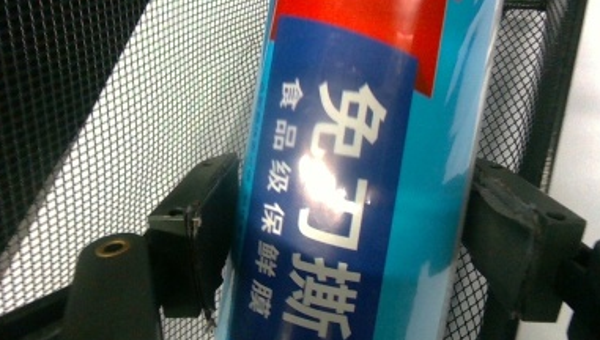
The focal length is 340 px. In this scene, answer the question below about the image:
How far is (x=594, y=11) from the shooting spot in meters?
0.165

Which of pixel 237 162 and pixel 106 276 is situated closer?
pixel 106 276

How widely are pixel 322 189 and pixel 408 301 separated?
0.029 metres

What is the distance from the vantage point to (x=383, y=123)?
0.210ft

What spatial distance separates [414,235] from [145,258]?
0.166ft

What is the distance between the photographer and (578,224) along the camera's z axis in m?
0.066

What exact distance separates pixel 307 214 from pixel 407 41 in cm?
3.8

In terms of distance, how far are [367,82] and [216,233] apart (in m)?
0.046

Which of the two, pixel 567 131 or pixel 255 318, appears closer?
pixel 255 318

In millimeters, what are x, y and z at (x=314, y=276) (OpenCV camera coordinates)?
(3, 21, 67)

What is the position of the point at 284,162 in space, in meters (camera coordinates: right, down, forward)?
(-0.003, -0.001, 0.068)

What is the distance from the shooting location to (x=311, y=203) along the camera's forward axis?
67 millimetres

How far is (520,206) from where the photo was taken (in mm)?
72

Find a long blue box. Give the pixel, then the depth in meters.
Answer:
(356,169), 0.065 meters

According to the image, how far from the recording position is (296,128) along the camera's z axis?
67mm

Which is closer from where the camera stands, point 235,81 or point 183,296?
point 183,296

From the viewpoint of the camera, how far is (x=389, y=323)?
0.069 meters

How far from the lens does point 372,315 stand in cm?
6.7
